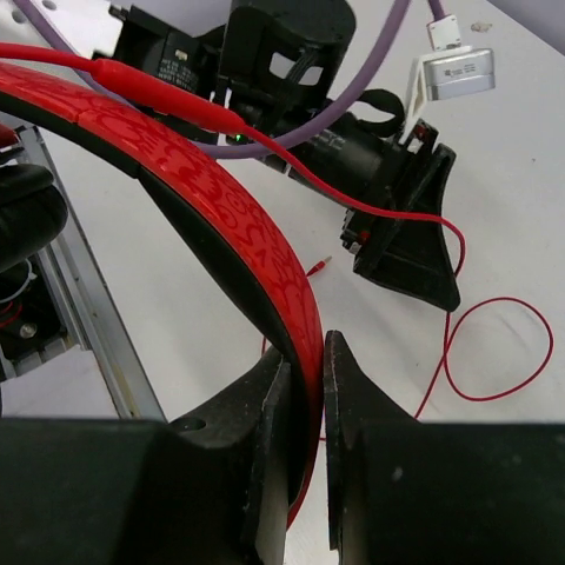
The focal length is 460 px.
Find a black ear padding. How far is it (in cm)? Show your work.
Location: (12, 212)
Edges: (12, 165), (12, 265)
Apparent size = 265 − 165 = 100 px
Real size ≈ 2.6 cm
Depth = focal length × real size ÷ apparent size = 460 × 2.6 ÷ 100 = 12.0 cm
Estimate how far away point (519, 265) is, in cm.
52.1
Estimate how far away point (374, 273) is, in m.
0.327
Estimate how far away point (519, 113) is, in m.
0.621
